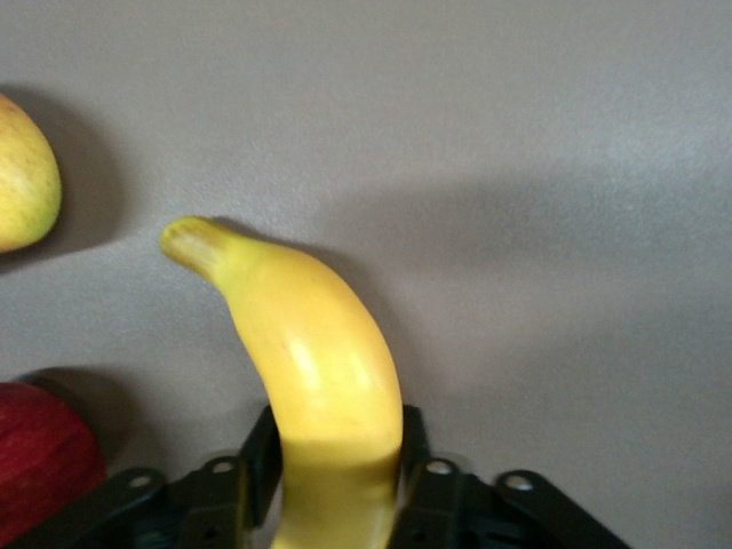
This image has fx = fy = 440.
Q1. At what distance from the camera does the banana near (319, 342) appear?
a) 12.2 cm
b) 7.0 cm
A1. a) 12.2 cm

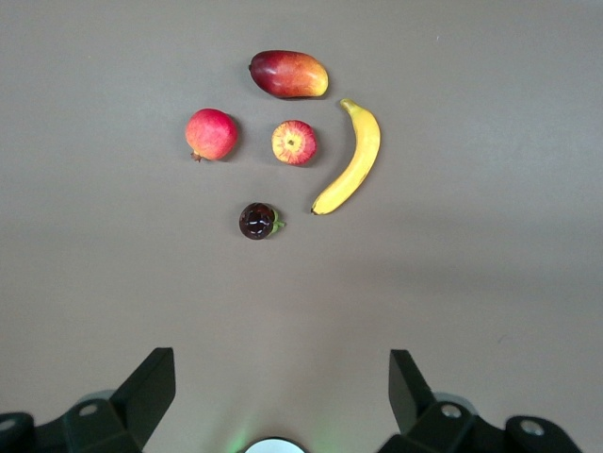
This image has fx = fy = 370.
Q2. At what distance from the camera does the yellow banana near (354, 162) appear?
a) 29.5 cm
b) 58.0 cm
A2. b) 58.0 cm

